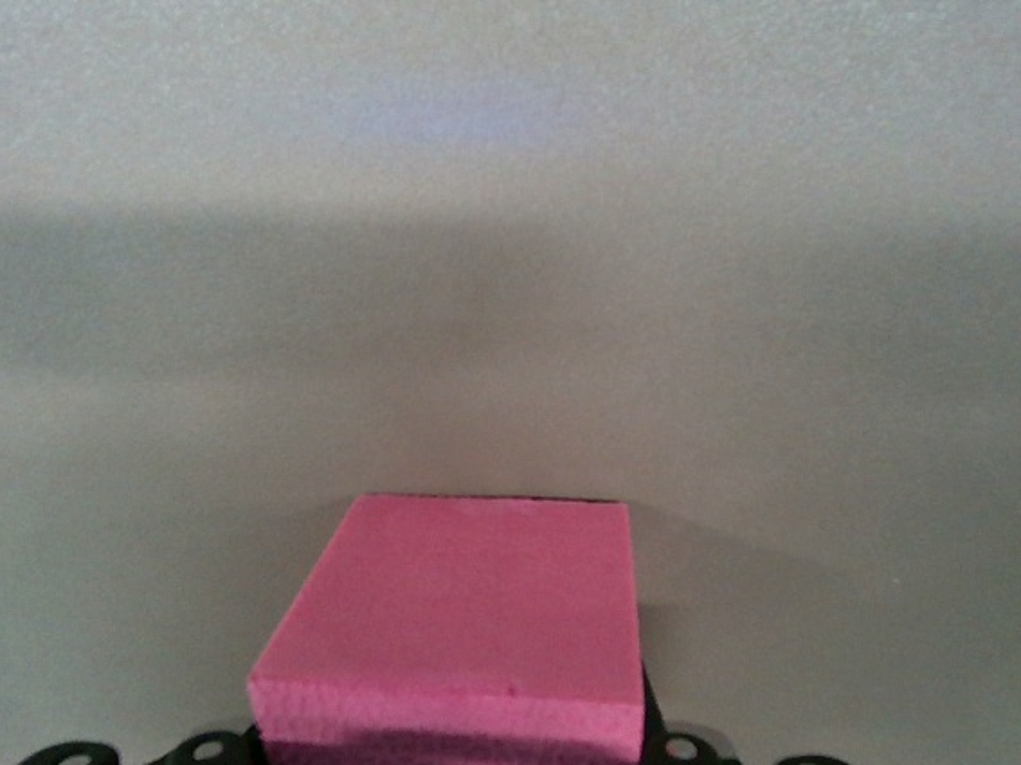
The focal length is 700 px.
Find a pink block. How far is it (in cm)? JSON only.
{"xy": [447, 693], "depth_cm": 10.4}
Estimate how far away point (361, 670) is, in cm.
10.7
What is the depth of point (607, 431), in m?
0.146
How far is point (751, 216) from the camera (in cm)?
12.7
